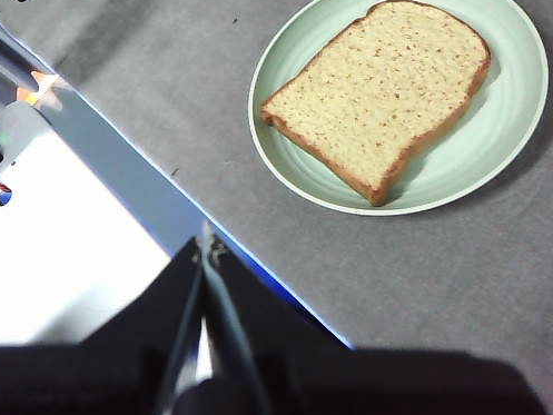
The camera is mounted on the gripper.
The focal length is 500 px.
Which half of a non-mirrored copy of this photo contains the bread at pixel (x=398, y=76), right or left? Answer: Right
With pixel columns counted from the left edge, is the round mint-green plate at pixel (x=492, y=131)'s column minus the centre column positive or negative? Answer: Positive
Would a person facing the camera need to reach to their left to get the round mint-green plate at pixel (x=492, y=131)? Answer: Yes
